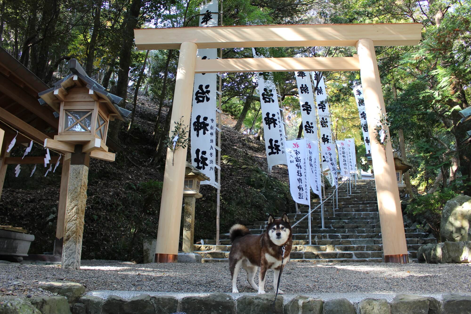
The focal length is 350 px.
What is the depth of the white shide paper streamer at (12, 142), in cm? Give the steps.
Edge pixels: (17, 131), (6, 151)
Actual span ~ 41.5 cm
Span in pixels = sqrt((17 - 6)**2 + (151 - 131)**2) = 23 px
Distance = focal length * actual span / span in pixels = 350 * 41.5 / 23 = 631.5 cm
